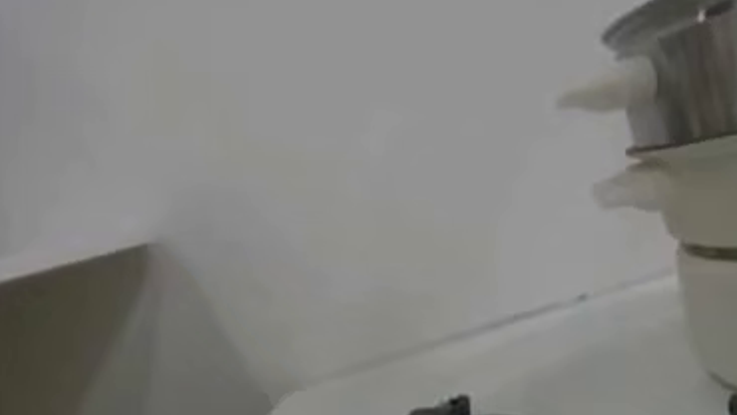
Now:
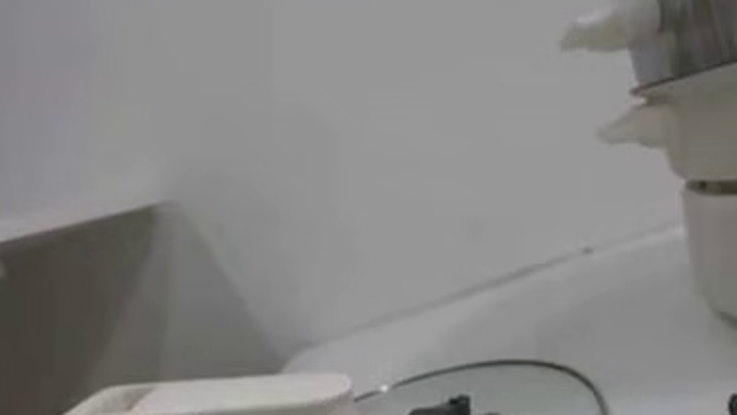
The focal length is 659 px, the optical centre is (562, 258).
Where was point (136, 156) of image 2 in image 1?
[130, 195]
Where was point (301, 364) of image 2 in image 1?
[289, 408]
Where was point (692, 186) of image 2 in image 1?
[687, 248]
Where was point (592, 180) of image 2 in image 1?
[587, 229]
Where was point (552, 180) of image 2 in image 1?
[547, 228]
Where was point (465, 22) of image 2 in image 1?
[464, 72]
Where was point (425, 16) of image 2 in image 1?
[425, 65]
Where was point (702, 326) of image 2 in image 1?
[695, 387]
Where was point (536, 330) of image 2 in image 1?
[528, 383]
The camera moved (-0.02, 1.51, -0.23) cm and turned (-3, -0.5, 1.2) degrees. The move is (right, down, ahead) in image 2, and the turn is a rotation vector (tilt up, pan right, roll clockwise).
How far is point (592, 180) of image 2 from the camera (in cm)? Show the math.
Same point in image 1: (587, 229)
Lens distortion: small
Corrected for the turn = (587, 229) rotated by (3, 0.5, -1.2) degrees = (592, 194)
Disparity in y = 194 - 180 = 14 px
Pixels from centre = 194 - 258 = -64 px
Depth = (focal length * move down - pixels from centre * move ahead) / disparity = (659 * 1.51 - (-64) * (-0.23)) / 14 = (995.09 - 14.72) / 14 = 980.37 / 14 = 70.0 cm
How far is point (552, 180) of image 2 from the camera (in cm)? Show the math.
Same point in image 1: (547, 228)
Lens distortion: small
Corrected for the turn = (547, 228) rotated by (3, 0.5, -1.2) degrees = (552, 194)
Disparity in y = 194 - 180 = 14 px
Pixels from centre = 194 - 258 = -64 px
Depth = (focal length * move down - pixels from centre * move ahead) / disparity = (659 * 1.51 - (-64) * (-0.23)) / 14 = (995.09 - 14.72) / 14 = 980.37 / 14 = 70.0 cm
